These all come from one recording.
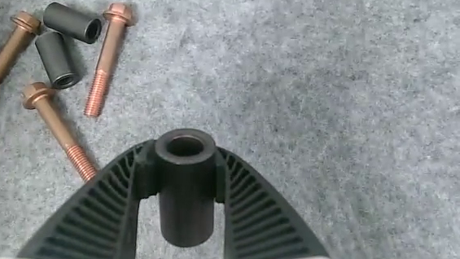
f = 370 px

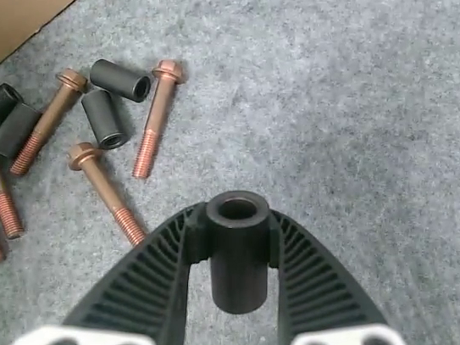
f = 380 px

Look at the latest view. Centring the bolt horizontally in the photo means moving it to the right.
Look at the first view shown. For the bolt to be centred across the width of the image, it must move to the right.
